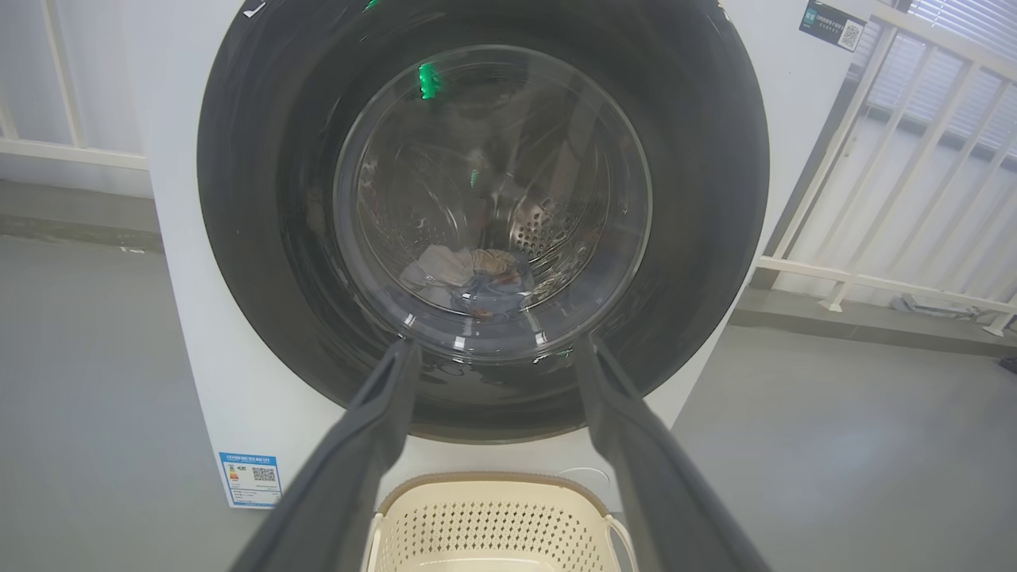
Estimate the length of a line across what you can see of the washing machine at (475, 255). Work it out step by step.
Actual size: about 53.9 cm
Opposite edges: (167, 255), (756, 255)
Size in the image = 756 - 167 = 589 px
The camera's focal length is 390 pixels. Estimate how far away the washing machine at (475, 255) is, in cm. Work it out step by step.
Distance = focal length * actual size / size in the image = 390 * 53.9 / 589 = 35.7 cm
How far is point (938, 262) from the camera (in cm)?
142.2
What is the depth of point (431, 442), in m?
0.483
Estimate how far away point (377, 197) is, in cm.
37.1
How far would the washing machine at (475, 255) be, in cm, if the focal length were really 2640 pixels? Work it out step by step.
Distance = focal length * actual size / size in the image = 2640 * 53.9 / 589 = 241.6 cm
